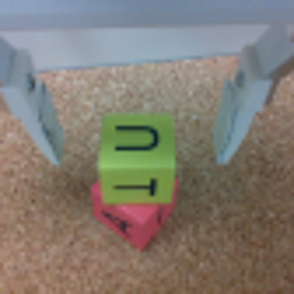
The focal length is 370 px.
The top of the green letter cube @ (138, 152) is 71 millimeters above the table.
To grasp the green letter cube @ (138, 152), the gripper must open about 32 millimeters.
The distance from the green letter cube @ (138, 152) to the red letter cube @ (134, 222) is 41 millimeters.
